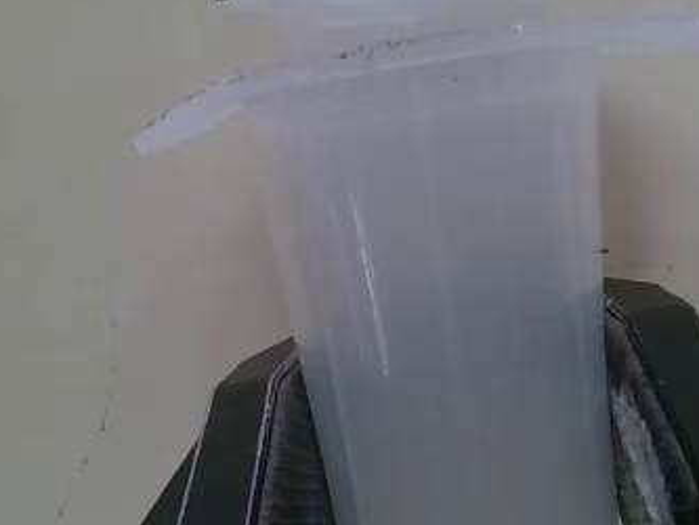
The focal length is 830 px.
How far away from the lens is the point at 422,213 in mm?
75

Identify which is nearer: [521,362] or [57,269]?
[521,362]

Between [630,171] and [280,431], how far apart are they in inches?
2.06

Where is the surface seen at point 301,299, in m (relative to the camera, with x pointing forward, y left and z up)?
(0.082, 0.005, -0.004)

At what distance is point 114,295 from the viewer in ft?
0.37

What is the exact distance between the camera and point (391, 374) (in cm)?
7.9

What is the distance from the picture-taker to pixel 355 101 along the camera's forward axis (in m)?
0.07

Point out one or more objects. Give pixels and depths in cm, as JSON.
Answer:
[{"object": "syringe", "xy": [443, 397], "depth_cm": 7.9}]

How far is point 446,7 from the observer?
0.247 feet

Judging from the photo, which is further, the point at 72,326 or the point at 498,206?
the point at 72,326

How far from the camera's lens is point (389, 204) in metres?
0.08

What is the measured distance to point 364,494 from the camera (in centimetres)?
8.3

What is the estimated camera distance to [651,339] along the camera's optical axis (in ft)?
0.24

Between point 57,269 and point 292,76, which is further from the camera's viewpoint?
point 57,269

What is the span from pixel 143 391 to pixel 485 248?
62 millimetres

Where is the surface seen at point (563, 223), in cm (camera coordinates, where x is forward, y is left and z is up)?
(7.7, -2.0, 0.4)

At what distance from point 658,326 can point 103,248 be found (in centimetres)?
7.2

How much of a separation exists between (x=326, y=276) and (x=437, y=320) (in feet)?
0.04
